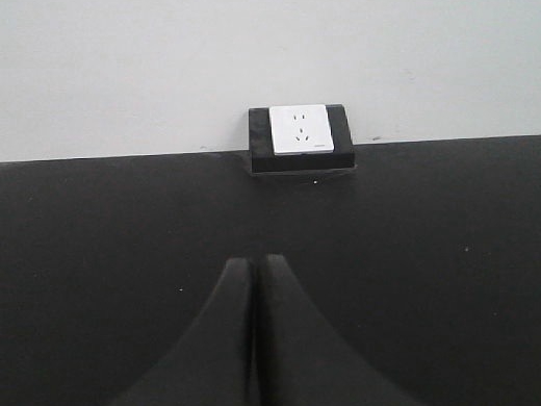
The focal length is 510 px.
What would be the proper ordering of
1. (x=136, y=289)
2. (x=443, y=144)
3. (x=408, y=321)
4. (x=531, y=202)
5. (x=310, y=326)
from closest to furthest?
(x=310, y=326) → (x=408, y=321) → (x=136, y=289) → (x=531, y=202) → (x=443, y=144)

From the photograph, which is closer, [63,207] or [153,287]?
[153,287]

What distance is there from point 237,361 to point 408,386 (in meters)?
0.348

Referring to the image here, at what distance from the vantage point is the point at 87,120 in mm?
752

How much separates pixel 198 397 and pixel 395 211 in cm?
57.4

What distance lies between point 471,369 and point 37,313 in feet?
1.193

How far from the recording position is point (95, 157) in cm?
77.9

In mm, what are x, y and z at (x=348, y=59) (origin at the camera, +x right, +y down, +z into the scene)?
(113, -209, 742)

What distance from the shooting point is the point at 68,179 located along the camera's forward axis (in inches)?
27.95

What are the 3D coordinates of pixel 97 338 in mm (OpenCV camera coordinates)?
(-145, 113, 436)

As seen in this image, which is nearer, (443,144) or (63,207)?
(63,207)

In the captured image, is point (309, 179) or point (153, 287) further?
point (309, 179)

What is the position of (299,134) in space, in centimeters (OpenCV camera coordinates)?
(4.0, -9.7, 72.6)

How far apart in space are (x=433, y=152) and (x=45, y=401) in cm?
60.1

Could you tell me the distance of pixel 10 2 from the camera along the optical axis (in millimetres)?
663

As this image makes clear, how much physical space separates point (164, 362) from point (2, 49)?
0.748 meters

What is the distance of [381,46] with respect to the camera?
2.415 ft

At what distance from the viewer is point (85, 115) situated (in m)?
0.748

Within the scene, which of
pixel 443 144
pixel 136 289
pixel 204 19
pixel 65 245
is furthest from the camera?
pixel 443 144

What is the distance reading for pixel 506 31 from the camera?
29.20 inches

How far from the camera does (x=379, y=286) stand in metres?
0.491

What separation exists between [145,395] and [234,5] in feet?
2.265

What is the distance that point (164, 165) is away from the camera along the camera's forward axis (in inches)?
29.47
